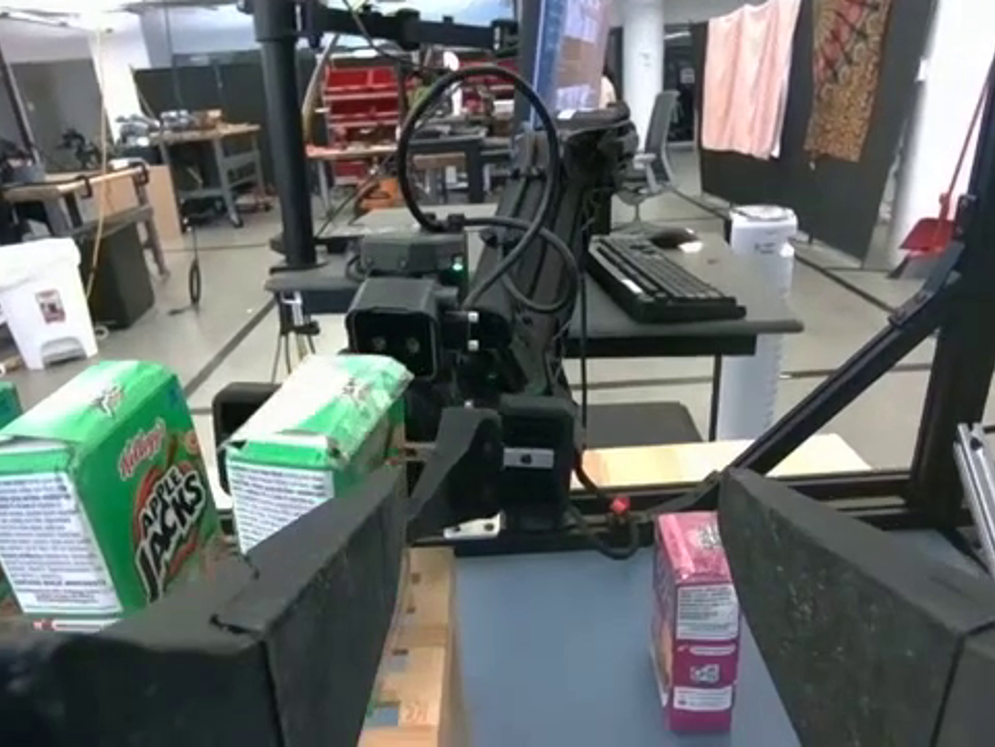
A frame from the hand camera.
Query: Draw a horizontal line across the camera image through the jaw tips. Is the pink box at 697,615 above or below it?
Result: Below.
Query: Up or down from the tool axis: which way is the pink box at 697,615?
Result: Down.
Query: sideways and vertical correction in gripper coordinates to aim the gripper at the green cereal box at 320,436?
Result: 6.6 centimetres to the left / 3.1 centimetres down.
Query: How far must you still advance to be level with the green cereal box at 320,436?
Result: Roughly 9.0 centimetres.
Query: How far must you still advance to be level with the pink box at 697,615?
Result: Roughly 22.2 centimetres.
